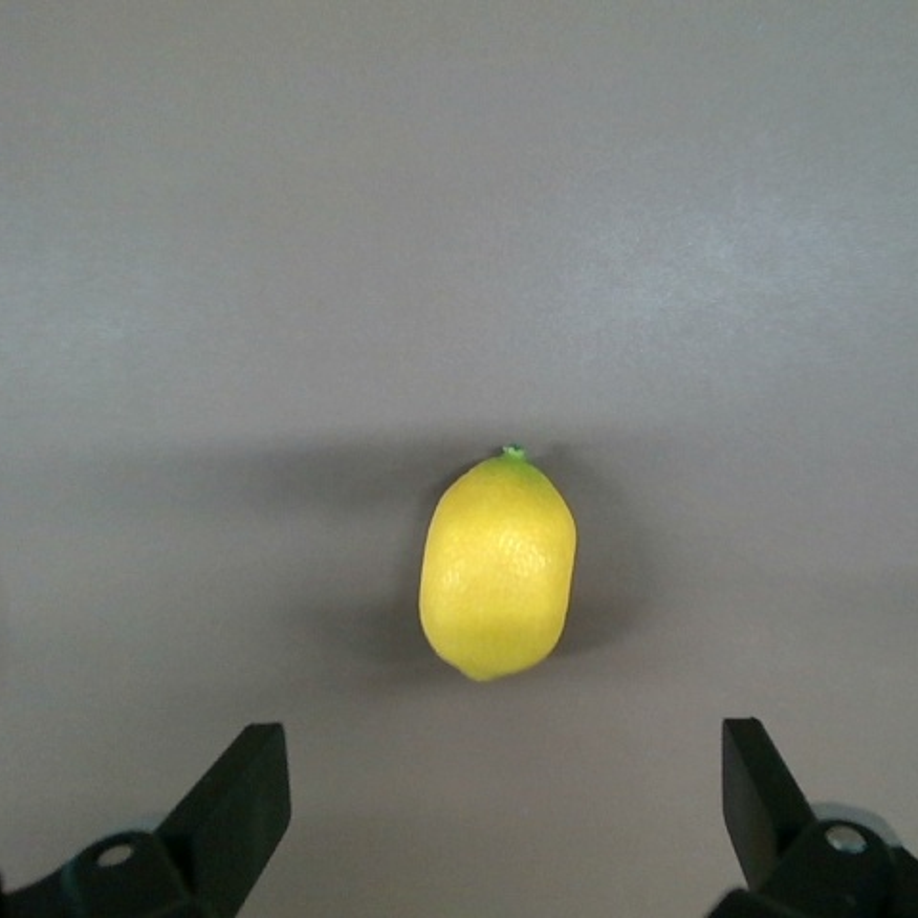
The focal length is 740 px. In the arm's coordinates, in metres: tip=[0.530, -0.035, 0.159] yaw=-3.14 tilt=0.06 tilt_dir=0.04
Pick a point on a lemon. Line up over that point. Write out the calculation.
Lemon: pixel (502, 534)
Going straight down, the gripper lands at: (539, 592)
Error right in the picture: about -0.013 m
Error up in the picture: about 0.021 m
Picture right, in the arm's axes = (cos(yaw), sin(yaw)) = (cos(-3.14), sin(-3.14)) = (-1.000, -0.002)
Picture up, in the arm's axes = (-sin(yaw), cos(yaw)) = (0.002, -1.000)
Move = error right * picture right + error up * picture up = -0.013 * (-1.000, -0.002) + 0.021 * (0.002, -1.000) = (0.013, -0.021) m
Target = tip + move = (0.530, -0.035) + (0.013, -0.021) = (0.543, -0.056) m
Distance to move = sqrt(0.013^2 + (-0.021)^2) = 0.025 m
Already lined up (within 0.02 m)? 0.025 >= 0.02, so no
